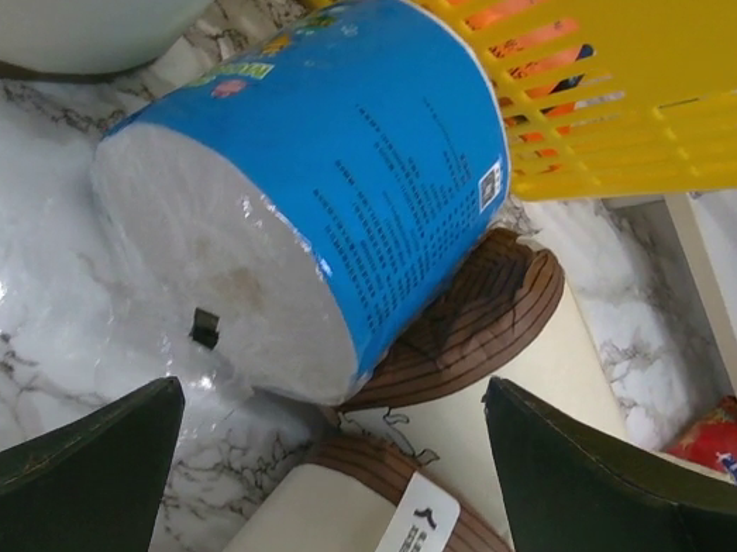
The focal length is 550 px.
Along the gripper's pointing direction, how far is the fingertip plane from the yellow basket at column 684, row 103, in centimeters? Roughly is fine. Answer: approximately 14 cm
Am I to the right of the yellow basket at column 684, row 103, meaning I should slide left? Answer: nope
